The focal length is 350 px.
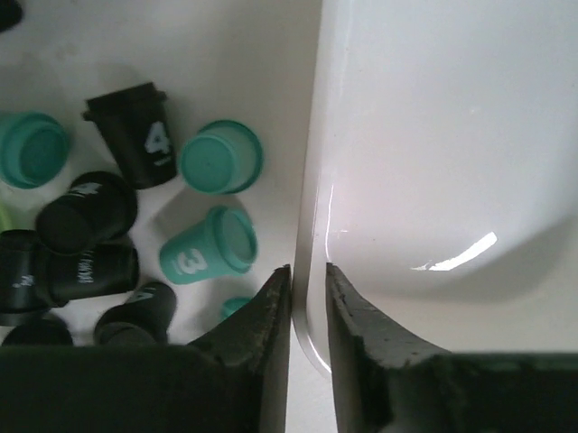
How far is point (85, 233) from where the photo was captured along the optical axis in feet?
0.486

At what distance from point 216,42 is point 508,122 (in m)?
0.140

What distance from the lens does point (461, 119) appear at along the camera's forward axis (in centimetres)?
16.4

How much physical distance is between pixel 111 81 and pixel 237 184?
0.082 metres

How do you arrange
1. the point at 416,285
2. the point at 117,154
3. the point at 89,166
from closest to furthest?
the point at 117,154, the point at 89,166, the point at 416,285

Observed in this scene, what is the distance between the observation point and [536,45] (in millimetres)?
152

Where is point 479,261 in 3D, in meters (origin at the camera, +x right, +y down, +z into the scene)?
(0.103, 0.023, 0.190)

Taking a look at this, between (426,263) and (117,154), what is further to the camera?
(426,263)

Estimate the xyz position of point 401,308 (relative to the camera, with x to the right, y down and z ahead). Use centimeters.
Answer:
(6.3, 5.1, 19.9)

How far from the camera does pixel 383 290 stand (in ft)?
0.646

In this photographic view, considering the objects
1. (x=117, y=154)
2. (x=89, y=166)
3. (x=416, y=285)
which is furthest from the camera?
(x=416, y=285)

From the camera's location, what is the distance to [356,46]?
15.4 cm

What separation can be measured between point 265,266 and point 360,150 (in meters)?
0.079

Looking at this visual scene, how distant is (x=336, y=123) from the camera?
0.167 m

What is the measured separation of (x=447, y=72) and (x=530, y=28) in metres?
0.037

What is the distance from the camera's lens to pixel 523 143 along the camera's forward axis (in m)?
0.168

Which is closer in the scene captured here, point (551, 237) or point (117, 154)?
point (117, 154)

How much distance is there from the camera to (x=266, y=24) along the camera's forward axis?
0.501 ft

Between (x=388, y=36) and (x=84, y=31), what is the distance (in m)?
0.134

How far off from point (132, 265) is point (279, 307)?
0.367ft

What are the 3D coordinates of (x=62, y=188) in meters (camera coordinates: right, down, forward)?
(-0.116, -0.015, 0.179)

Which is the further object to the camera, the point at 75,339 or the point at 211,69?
the point at 75,339

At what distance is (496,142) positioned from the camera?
0.168 metres
